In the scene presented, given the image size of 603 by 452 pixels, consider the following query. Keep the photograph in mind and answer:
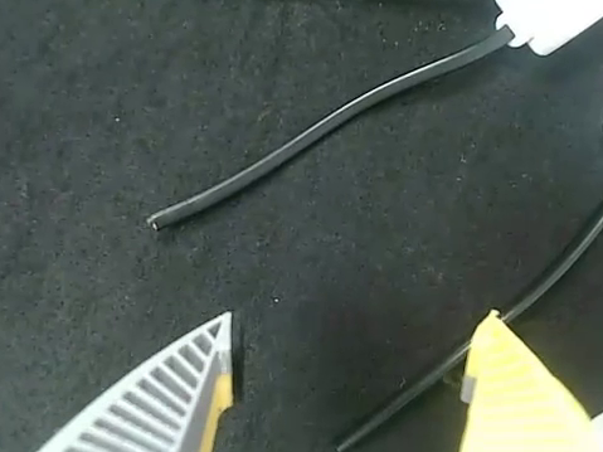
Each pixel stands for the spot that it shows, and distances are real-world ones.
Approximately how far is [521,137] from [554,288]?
0.050 m

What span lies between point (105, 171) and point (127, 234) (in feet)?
0.067

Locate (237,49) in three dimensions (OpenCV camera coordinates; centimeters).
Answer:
(-2.0, -5.5, 18.1)

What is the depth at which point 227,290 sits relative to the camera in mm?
172

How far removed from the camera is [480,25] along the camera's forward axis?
193 mm

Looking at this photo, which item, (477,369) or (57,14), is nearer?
(477,369)

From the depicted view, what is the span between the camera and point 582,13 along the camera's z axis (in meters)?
0.181

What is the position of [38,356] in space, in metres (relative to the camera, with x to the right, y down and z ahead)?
(-0.077, 0.038, 0.162)

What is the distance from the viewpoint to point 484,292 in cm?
18.4

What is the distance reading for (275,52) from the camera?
0.182m

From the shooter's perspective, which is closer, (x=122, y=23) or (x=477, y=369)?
(x=477, y=369)

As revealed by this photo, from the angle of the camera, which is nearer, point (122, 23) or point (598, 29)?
point (122, 23)

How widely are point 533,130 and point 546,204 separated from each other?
0.025 meters

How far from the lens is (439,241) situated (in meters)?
0.184

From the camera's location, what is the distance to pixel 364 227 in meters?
0.181

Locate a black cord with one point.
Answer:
(319, 130)

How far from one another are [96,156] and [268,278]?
0.064 metres

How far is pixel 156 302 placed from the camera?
0.554 feet
